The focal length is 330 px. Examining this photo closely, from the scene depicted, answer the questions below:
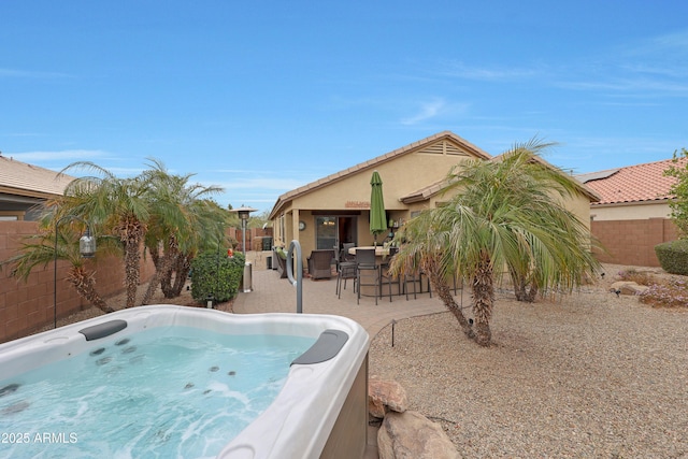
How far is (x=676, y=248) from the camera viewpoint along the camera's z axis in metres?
12.0

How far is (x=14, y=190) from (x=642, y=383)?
46.9 ft

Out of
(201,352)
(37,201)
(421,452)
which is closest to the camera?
(421,452)

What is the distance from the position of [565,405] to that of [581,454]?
31.6 inches

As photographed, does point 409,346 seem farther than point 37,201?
No

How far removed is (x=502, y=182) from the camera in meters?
4.85

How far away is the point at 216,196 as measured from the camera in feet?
28.4

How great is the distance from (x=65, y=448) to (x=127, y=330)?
6.67 feet

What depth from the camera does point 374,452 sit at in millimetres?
3061

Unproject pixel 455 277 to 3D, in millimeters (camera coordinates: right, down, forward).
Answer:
(1603, 697, 4801)

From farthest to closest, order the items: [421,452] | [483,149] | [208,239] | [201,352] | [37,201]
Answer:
[483,149] → [37,201] → [208,239] → [201,352] → [421,452]

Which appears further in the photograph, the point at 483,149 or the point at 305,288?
the point at 483,149

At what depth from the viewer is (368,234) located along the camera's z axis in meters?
15.1

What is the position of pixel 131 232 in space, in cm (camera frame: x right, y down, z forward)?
(-401, 6, 629)

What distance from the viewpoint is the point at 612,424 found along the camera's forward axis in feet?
10.6

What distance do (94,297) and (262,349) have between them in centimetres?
399

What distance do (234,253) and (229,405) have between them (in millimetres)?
6399

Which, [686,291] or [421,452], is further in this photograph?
[686,291]

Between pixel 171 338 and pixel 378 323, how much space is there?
11.9 ft

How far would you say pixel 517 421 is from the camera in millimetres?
3266

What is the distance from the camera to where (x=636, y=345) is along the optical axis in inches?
210

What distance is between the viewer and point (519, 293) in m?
8.12

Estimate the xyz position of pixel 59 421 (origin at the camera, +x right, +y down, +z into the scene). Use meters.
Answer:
(-2.88, 1.95, 3.37)
